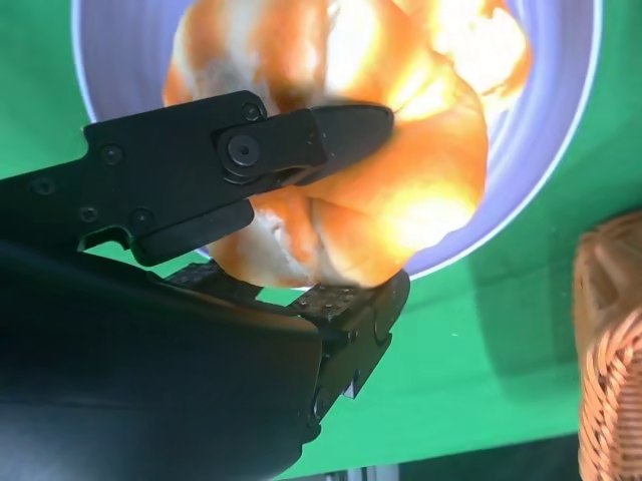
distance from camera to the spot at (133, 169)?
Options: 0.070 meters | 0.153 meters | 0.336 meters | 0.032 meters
0.070 meters
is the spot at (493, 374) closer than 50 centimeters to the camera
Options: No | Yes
Yes
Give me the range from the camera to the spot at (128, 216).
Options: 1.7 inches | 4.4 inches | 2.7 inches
2.7 inches
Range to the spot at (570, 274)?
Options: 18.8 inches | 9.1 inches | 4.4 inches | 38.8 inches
9.1 inches
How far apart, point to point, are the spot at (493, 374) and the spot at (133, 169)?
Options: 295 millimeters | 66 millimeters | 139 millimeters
295 millimeters
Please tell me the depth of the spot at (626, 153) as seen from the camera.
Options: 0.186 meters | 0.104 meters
0.186 meters
